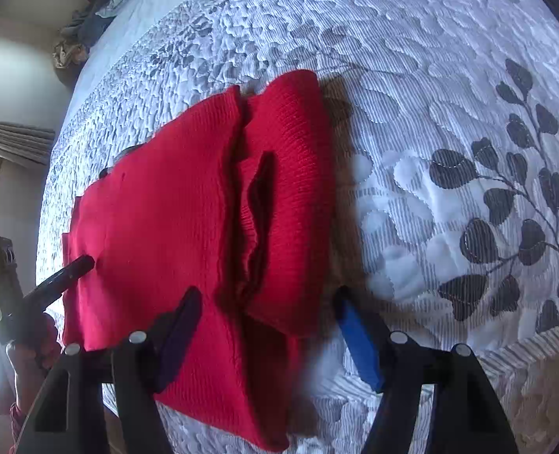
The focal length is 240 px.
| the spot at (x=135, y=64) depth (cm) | 35.5 |
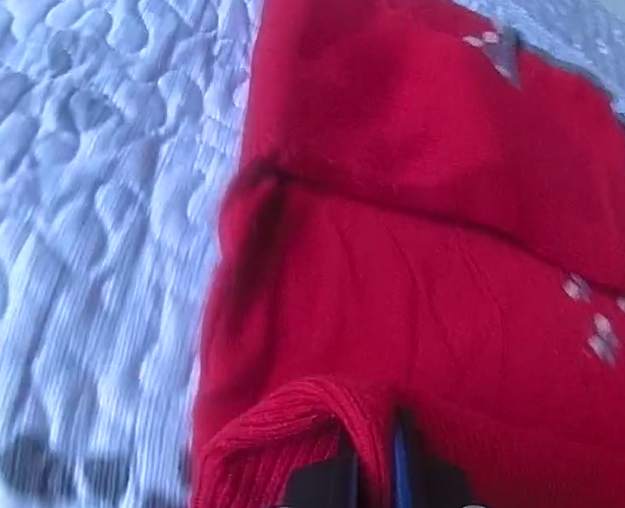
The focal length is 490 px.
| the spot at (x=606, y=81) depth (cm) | 37.8 |
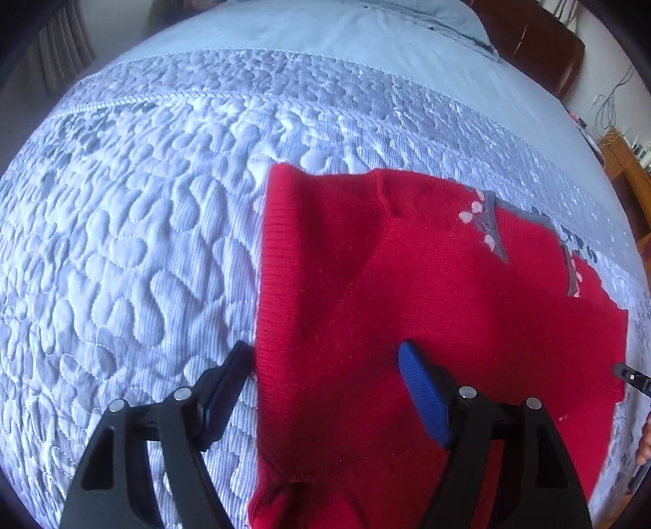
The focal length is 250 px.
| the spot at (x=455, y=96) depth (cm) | 27.0 |
